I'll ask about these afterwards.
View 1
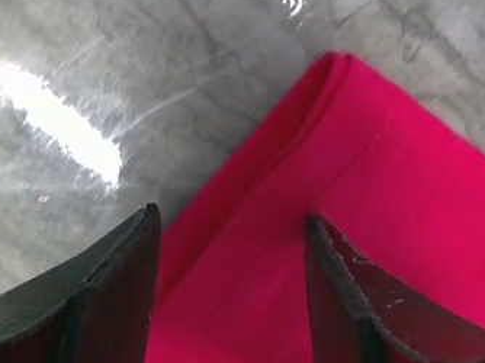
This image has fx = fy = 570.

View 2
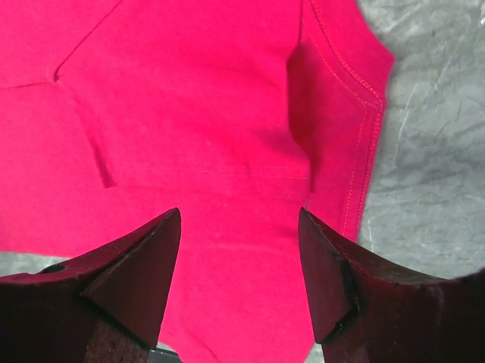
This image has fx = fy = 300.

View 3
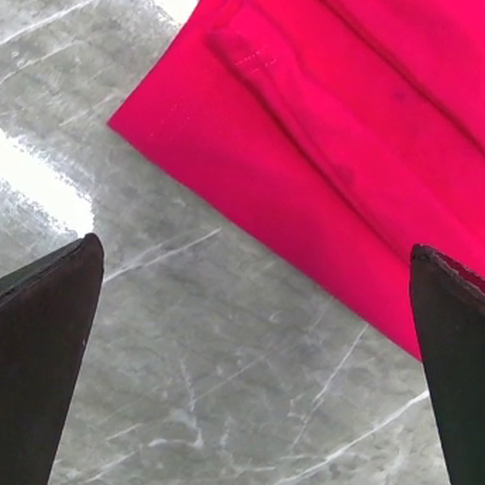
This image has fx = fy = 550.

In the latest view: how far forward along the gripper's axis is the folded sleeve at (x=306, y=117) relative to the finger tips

Something like 93 mm.

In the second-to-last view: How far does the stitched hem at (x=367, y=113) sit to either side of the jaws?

Looks like 74 mm right.

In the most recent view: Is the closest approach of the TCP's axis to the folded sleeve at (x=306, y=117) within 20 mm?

no

